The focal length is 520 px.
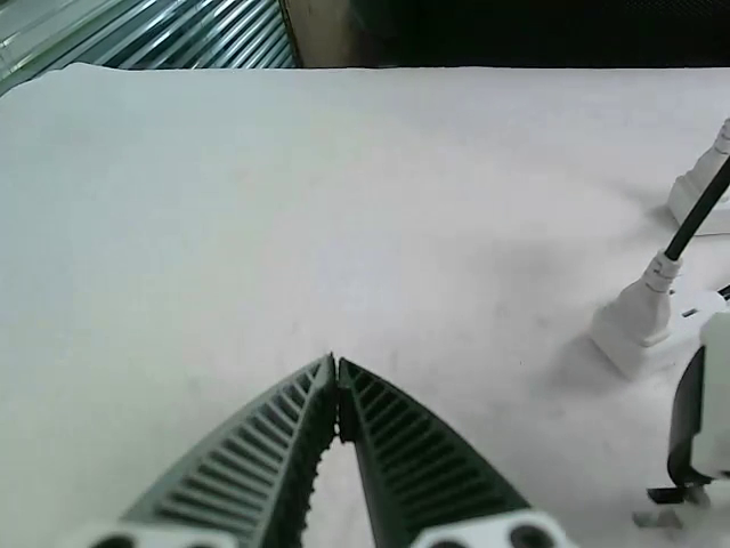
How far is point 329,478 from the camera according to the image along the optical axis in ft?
0.594

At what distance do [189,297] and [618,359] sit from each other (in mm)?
178

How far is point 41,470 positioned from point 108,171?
165mm

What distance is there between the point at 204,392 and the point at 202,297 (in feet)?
0.153

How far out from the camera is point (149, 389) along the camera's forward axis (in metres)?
0.207

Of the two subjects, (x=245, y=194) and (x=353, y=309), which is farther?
(x=245, y=194)

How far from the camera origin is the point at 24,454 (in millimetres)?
196

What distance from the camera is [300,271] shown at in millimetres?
237

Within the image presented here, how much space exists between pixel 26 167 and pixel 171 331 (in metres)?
0.179

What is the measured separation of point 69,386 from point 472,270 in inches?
6.90

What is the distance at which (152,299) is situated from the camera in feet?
0.771

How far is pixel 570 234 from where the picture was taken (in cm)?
23.4

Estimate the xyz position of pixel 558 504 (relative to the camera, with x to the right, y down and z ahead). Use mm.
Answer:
(66, 76, 168)

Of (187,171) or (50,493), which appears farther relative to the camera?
(187,171)

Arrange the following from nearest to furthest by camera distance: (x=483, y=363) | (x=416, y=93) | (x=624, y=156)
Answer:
(x=483, y=363) < (x=624, y=156) < (x=416, y=93)

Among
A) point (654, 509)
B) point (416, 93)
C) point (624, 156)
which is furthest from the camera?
point (416, 93)

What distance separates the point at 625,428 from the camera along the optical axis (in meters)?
0.181

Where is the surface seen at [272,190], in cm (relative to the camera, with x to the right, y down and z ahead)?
(-4.2, -4.0, 27.1)

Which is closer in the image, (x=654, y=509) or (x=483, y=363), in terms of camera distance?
(x=654, y=509)

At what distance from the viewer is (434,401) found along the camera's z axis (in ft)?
0.636

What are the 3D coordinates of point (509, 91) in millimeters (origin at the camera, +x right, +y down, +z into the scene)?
(90, -101, 300)

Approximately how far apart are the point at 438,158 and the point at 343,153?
2.00 inches

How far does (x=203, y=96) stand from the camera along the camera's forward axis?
32.6cm
